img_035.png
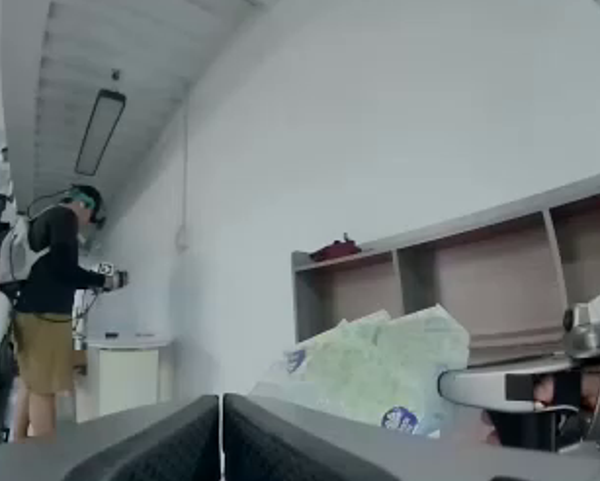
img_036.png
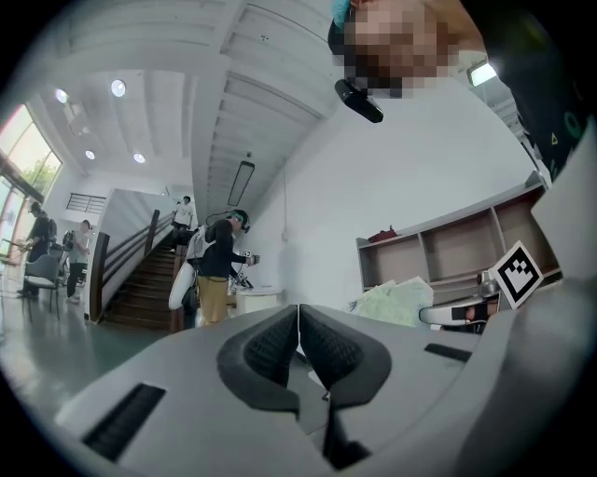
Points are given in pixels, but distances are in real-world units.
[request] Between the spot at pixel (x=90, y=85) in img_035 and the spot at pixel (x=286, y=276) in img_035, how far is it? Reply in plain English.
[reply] roughly 215 centimetres
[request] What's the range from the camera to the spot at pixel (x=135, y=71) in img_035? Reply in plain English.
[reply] Roughly 181 centimetres.
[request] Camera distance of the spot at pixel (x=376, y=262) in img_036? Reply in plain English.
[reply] 75 centimetres, roughly.
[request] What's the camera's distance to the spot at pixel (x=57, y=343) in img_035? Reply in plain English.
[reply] Estimated at 102 centimetres.
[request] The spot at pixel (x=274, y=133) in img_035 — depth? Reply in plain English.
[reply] I'd say 127 centimetres.
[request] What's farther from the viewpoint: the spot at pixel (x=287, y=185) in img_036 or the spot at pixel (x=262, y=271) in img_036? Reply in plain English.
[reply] The spot at pixel (x=262, y=271) in img_036 is further away.
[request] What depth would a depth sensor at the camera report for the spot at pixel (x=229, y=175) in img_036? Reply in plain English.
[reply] 227 centimetres from the camera.
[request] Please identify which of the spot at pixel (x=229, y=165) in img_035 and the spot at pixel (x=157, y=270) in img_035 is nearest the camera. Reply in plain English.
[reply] The spot at pixel (x=229, y=165) in img_035.
